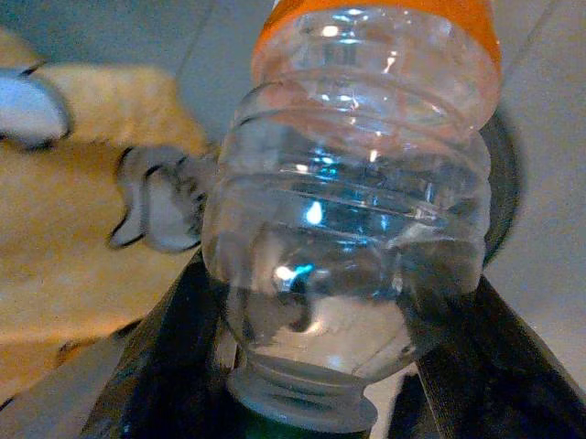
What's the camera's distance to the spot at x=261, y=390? ~67 millimeters
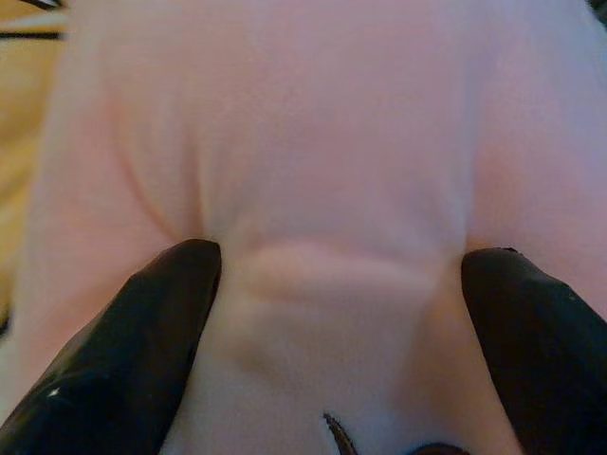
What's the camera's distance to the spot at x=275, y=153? ~88 millimeters
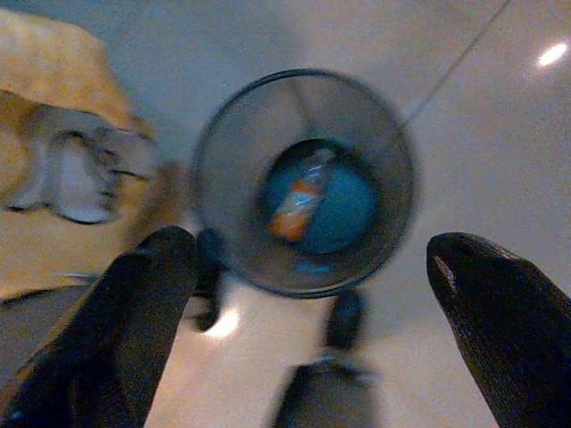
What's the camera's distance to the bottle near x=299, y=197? ~611 millimeters
